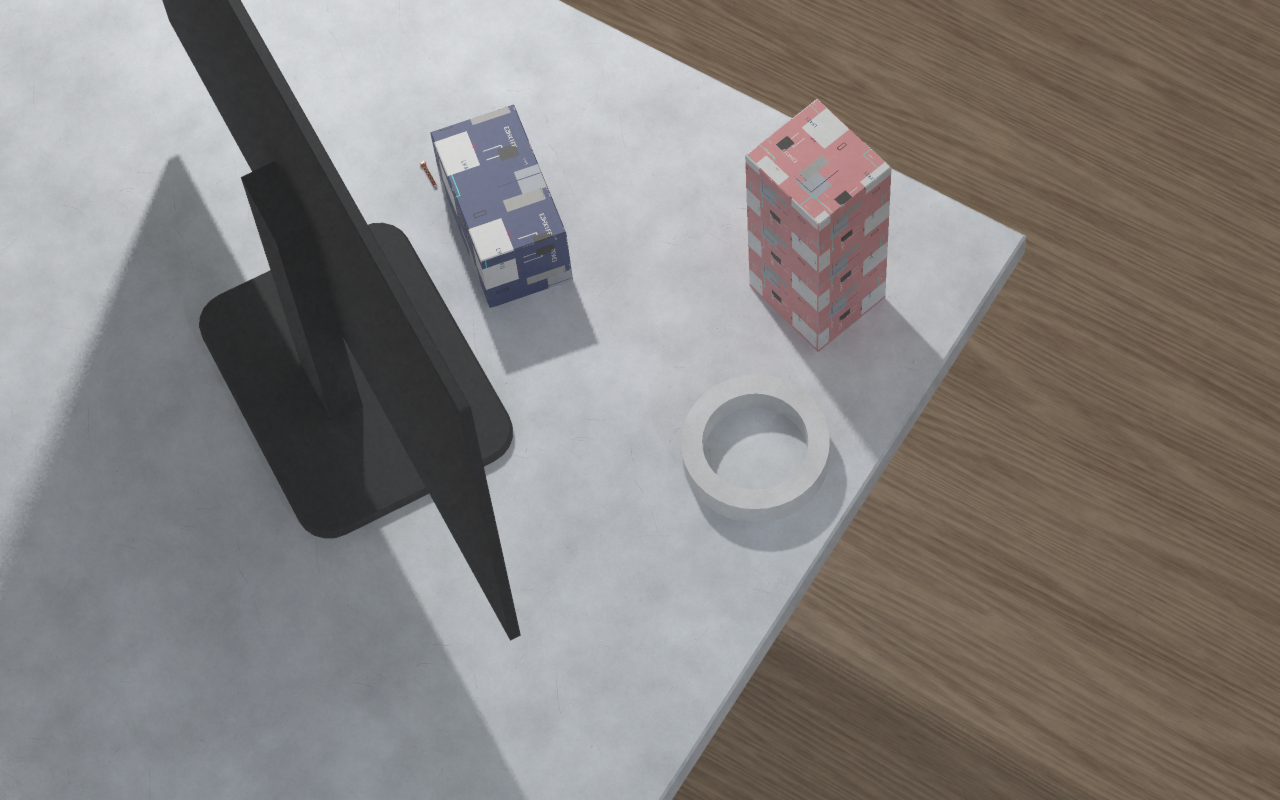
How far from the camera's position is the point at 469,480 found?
1872 millimetres

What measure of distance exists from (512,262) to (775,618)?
0.324 metres

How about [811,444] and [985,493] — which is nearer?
[811,444]

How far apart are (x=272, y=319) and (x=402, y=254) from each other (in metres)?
0.108

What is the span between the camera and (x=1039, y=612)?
117.01 inches

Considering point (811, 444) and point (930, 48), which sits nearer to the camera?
point (811, 444)

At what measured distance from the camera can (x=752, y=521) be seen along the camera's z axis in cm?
222.7

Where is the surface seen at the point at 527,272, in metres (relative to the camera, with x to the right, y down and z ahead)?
(-0.082, -0.093, 2.288)

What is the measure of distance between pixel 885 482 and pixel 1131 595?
0.261 metres

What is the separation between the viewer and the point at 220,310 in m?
2.314

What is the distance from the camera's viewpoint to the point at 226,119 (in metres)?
2.250

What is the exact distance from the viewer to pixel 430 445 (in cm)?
198.4

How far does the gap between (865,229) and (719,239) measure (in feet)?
0.593

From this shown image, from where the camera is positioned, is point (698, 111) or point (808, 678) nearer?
point (698, 111)

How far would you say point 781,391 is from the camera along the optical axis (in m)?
2.247

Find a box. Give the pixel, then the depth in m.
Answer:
[817, 224], 2.117 m

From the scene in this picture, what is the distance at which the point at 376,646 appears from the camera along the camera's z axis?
2.200 m

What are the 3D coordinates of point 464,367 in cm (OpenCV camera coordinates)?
(-12.8, -2.4, 228.3)
